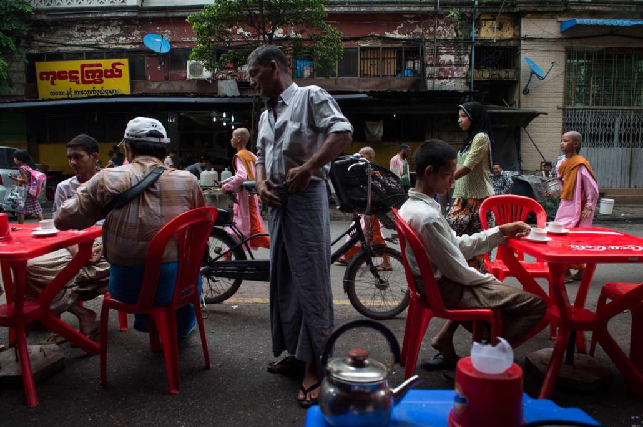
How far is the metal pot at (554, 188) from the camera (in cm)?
491.4
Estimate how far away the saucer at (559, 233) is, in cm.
285.5
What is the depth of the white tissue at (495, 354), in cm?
96.3
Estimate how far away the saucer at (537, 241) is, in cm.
258.2
